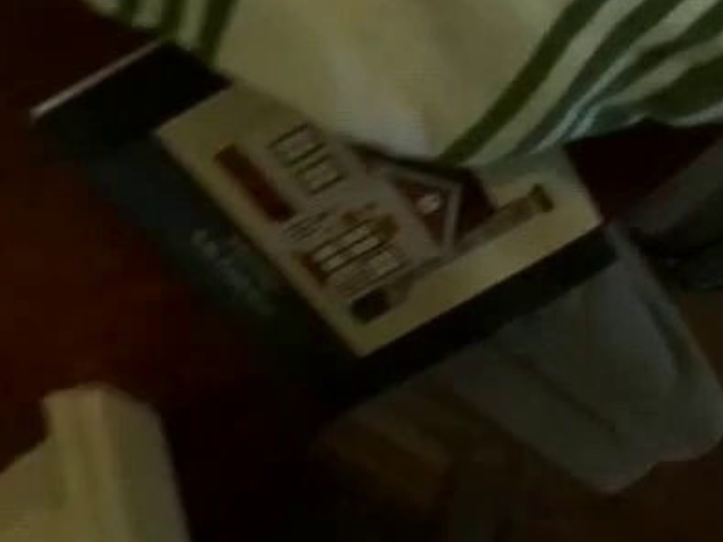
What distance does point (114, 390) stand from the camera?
440 millimetres

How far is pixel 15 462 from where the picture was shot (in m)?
0.453

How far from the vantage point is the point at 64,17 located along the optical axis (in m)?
0.369

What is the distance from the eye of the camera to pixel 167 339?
43.2cm

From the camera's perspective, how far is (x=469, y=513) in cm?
13.9

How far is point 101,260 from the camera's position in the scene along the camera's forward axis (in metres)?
0.414

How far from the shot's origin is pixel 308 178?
391mm

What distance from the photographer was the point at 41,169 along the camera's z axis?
0.394 metres
